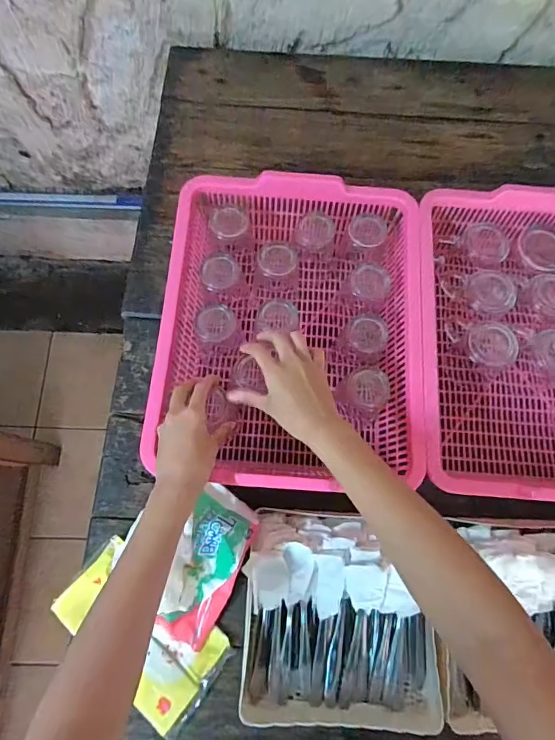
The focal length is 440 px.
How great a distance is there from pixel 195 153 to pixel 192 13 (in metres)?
0.294

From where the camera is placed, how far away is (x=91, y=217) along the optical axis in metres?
1.322

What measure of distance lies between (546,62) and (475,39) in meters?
0.147

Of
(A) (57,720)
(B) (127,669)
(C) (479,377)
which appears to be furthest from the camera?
(C) (479,377)

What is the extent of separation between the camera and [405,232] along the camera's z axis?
57.3 cm

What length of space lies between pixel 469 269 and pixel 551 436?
249 mm

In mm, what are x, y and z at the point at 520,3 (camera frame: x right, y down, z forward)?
(398, -599, 728)

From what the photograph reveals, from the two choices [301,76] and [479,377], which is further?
[301,76]

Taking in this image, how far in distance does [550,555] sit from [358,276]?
15.23 inches

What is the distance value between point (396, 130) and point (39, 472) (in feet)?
3.672

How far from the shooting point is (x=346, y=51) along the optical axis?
0.826 metres

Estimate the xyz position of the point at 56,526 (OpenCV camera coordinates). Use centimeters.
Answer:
(-59.8, 42.2, 120.1)

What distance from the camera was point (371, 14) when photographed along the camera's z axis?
76.1 cm

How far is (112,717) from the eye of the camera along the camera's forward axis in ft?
1.041

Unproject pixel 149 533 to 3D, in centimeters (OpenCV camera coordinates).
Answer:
(-11.6, 14.7, 40.1)

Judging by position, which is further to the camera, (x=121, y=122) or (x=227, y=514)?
(x=121, y=122)

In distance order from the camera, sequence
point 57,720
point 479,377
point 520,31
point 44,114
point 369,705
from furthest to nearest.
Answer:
point 44,114 > point 520,31 > point 479,377 > point 369,705 > point 57,720

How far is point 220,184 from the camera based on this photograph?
580 mm

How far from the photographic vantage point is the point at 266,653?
50.1cm

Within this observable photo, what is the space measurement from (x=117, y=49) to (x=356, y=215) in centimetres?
66.0

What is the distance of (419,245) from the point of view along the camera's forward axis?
0.560 meters

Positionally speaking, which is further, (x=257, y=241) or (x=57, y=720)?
(x=257, y=241)

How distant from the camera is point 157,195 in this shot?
0.697 metres
